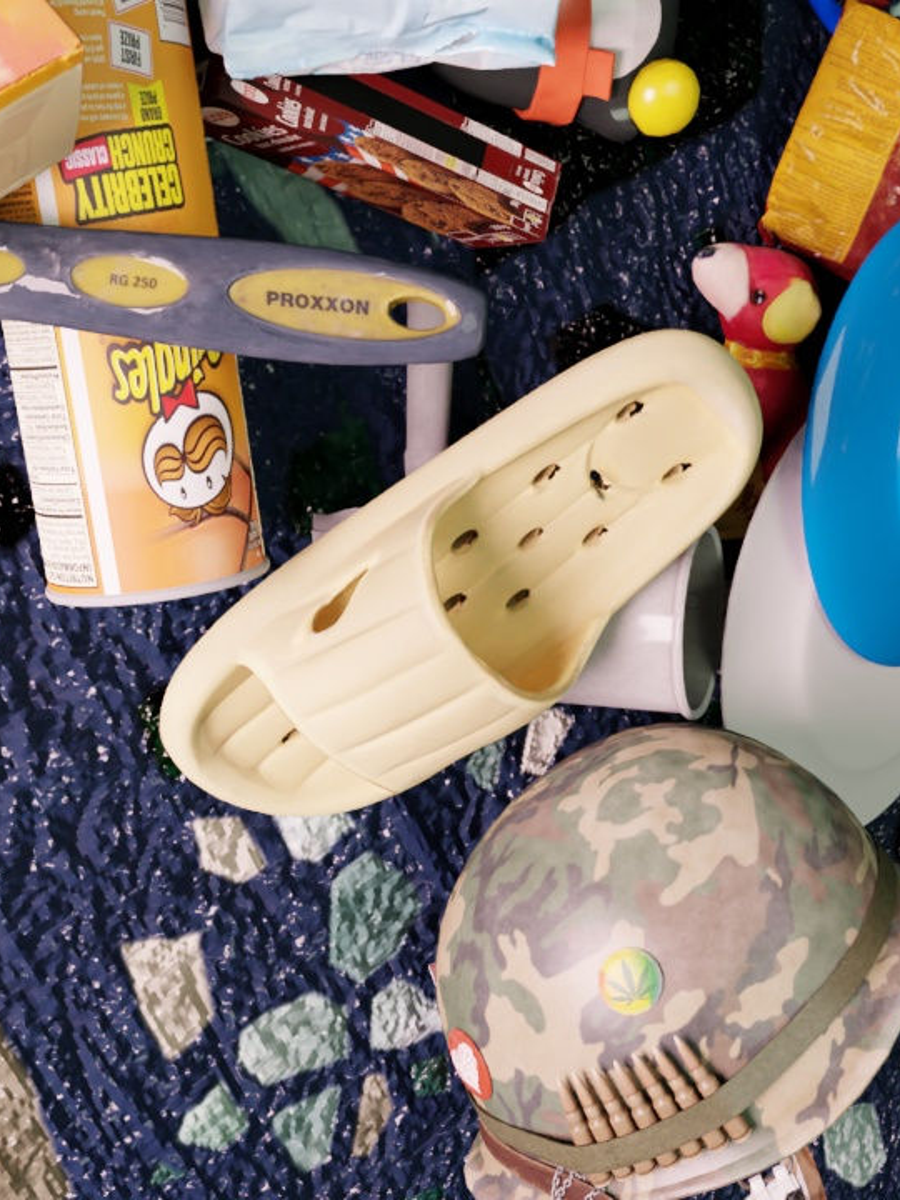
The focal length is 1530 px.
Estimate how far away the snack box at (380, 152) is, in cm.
57.7
